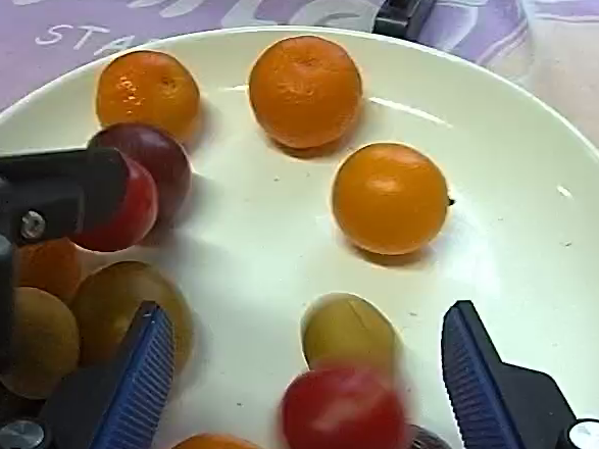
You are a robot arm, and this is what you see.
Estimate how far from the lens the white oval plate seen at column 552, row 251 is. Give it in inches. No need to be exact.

It's 8 in away.

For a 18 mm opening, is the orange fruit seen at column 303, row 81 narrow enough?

No

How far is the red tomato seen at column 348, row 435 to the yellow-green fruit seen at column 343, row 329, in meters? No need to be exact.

Somewhere around 0.06 m.

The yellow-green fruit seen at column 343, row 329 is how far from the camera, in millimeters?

Its depth is about 173 mm.

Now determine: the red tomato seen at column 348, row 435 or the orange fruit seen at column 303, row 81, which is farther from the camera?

The orange fruit.

